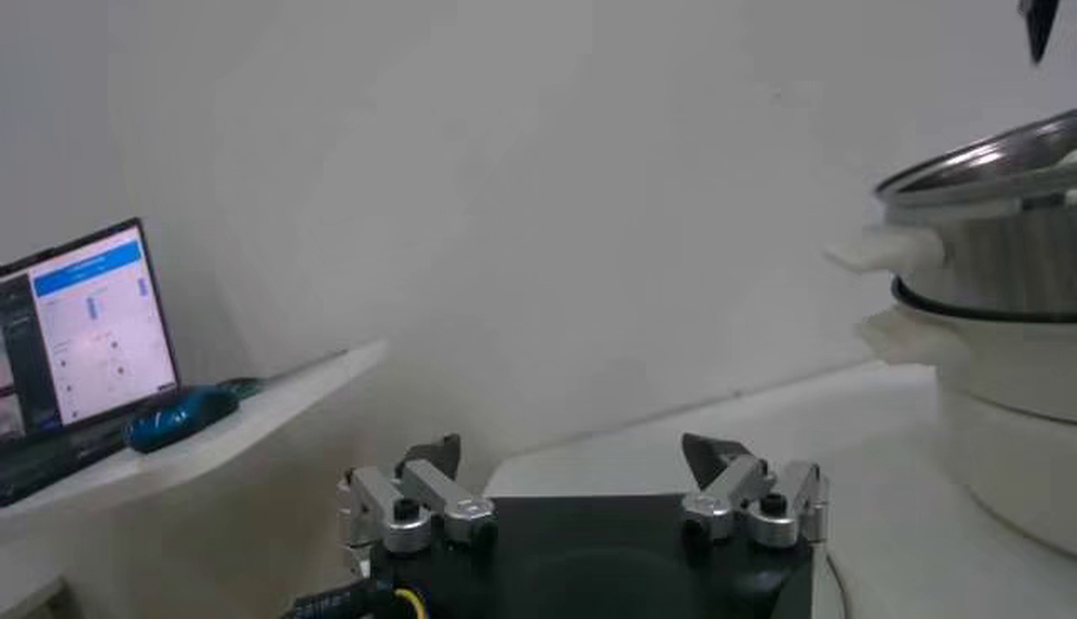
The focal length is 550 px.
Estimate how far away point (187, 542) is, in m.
0.884
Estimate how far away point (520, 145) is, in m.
0.674
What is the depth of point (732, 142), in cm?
63.1
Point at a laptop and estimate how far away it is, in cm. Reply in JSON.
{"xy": [88, 360], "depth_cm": 74.4}
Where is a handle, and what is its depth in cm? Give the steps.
Location: (906, 340)
Opposite edges: (862, 324), (965, 364)
Apparent span = sqrt((965 - 862)^2 + (364 - 324)^2) = 110 px
Real span ≈ 6.7 cm
Distance = focal length * real span / apparent span = 550 * 6.7 / 110 = 33.5 cm
